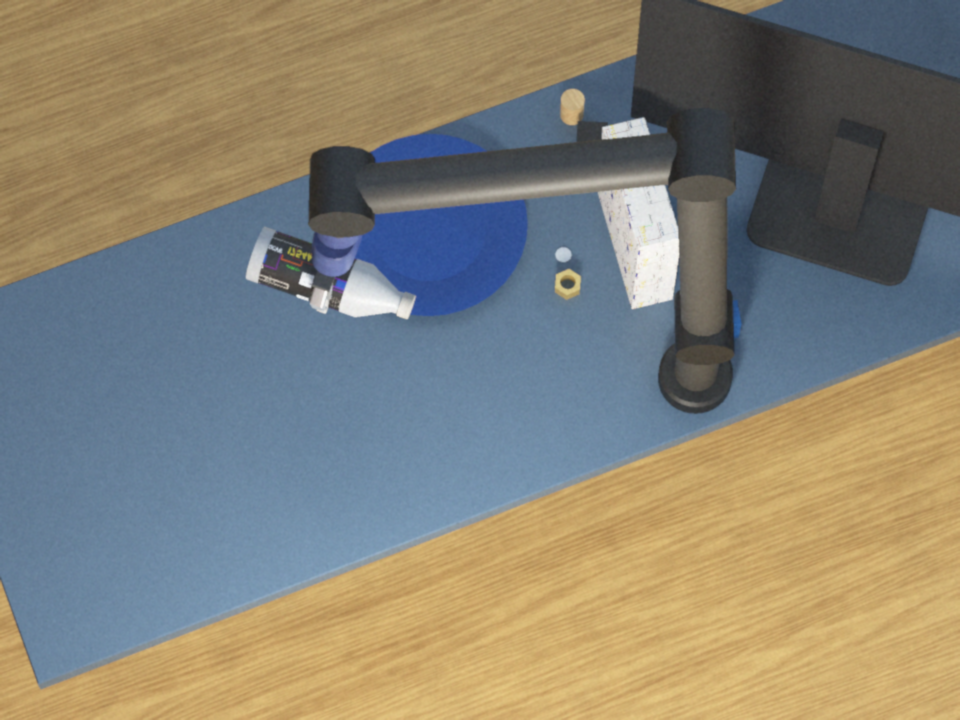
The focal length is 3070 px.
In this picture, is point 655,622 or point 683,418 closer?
point 683,418

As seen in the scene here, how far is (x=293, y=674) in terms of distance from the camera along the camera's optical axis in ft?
15.411

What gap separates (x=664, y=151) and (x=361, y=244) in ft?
2.722

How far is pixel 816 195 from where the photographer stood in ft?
13.286

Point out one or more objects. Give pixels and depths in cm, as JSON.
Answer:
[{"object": "nut", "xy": [571, 277], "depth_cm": 401.1}, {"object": "bottle", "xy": [299, 273], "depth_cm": 361.4}]

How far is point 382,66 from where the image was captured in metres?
5.050

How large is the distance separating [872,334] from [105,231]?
1481 mm

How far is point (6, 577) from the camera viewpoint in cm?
388.7

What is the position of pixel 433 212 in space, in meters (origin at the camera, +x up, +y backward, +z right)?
(0.195, -4.051, -0.061)

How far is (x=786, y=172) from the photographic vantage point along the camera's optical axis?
13.324ft

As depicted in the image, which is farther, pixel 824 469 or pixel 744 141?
pixel 824 469

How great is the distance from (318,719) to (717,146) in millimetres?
1678

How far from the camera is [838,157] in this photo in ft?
12.583

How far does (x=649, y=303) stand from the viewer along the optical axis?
4.003 meters

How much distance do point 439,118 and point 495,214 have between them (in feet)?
3.271

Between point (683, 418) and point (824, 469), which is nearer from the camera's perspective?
point (683, 418)

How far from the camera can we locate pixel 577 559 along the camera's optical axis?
4757mm

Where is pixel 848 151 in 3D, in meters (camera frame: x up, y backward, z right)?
(0.259, -3.810, 0.457)
